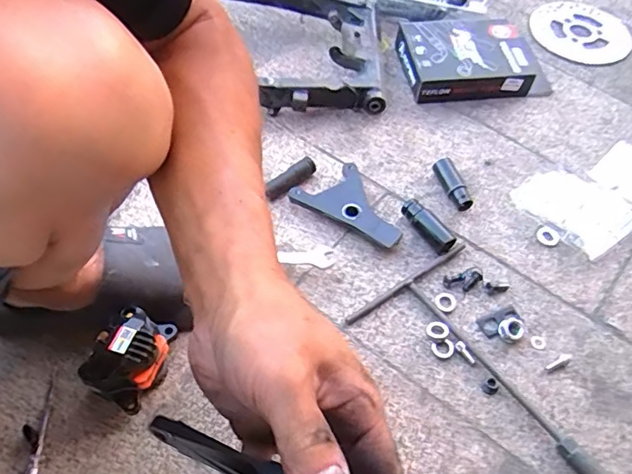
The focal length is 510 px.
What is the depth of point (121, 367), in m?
0.477
